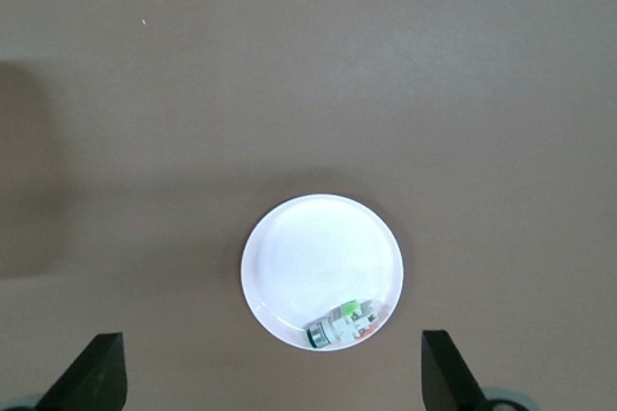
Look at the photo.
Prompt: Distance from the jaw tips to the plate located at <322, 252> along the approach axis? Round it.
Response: 41cm

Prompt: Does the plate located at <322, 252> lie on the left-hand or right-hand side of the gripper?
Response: Right

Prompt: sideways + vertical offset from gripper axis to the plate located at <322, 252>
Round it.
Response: Right 3cm; down 10cm

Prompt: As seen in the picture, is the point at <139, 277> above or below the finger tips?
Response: Above

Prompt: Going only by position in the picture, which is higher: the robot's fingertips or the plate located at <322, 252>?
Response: The plate located at <322, 252>

